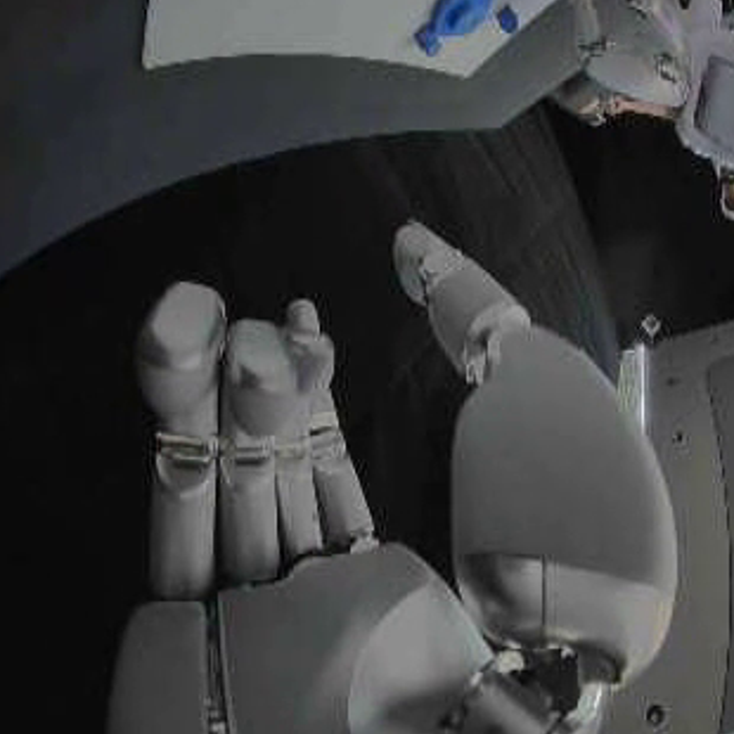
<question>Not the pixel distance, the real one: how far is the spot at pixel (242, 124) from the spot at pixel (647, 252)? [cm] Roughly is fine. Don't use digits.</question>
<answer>three hundred fifty-eight centimetres</answer>
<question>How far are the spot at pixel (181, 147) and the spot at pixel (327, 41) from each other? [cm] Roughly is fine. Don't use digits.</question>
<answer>thirteen centimetres</answer>
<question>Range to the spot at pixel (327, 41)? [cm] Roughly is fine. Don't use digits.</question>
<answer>nineteen centimetres</answer>
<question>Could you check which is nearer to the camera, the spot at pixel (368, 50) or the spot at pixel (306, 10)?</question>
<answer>the spot at pixel (306, 10)</answer>
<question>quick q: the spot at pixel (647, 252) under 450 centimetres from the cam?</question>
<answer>yes</answer>
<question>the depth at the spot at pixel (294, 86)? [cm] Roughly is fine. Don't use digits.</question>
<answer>twenty-three centimetres</answer>
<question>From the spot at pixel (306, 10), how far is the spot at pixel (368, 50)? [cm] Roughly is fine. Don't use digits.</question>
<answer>nine centimetres</answer>
